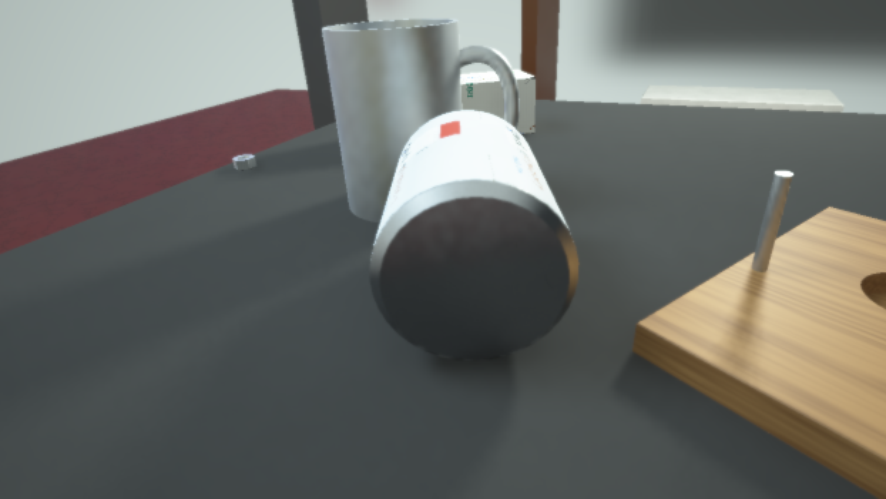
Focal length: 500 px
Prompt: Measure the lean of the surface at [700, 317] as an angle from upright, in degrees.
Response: 90°.

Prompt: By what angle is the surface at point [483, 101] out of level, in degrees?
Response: 90°.

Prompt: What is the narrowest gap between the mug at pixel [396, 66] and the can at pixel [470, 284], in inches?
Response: 1.0 inches.

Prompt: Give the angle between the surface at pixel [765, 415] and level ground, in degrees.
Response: 90°.

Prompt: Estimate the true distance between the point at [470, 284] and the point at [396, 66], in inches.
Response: 5.9 inches.

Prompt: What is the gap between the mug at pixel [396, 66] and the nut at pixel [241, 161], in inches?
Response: 4.9 inches.

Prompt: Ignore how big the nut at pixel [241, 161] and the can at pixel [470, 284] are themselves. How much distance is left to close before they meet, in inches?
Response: 8.3 inches.

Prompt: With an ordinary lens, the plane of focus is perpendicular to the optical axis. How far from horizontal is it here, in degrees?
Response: 62°.

